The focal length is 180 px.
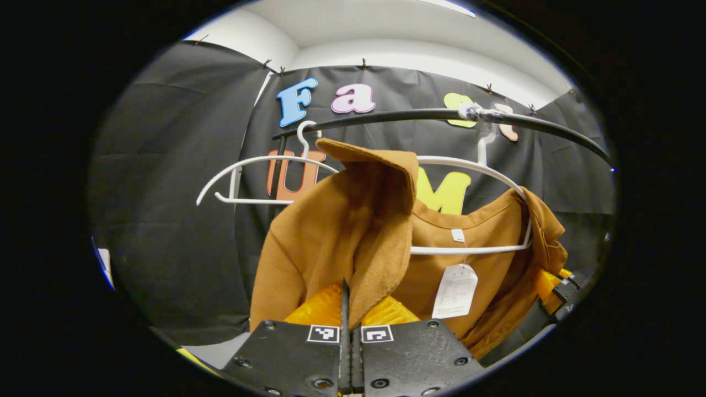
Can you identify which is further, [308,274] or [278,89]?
[278,89]

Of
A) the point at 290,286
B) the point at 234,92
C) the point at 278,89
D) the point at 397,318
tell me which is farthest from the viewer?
the point at 278,89

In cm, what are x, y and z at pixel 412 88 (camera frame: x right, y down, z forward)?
(31.3, -67.1, 70.7)

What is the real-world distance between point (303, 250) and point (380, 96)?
2.985 feet

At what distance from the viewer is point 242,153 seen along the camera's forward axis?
798 millimetres

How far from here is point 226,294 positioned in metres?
0.66

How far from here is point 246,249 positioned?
0.84 metres

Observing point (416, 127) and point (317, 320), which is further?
point (416, 127)

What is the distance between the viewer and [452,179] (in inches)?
26.24

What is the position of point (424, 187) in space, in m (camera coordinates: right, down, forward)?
(0.305, -0.068, 0.703)

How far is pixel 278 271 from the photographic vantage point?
12.6 centimetres

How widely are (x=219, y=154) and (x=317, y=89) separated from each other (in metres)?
0.66

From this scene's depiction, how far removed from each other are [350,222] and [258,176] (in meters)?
0.85

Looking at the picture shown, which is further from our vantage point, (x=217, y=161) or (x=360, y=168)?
(x=217, y=161)

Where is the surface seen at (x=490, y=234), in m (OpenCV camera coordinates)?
(0.163, 0.044, 0.158)

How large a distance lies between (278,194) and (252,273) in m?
0.56

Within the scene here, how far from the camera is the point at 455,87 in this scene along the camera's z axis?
64.5 centimetres

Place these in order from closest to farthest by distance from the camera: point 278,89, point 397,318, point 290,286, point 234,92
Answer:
point 397,318
point 290,286
point 234,92
point 278,89

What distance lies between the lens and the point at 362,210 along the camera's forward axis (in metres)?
0.13

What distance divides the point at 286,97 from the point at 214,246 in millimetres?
998

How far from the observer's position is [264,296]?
0.382 ft

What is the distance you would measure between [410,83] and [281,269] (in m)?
1.04

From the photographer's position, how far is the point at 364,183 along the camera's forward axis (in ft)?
0.44
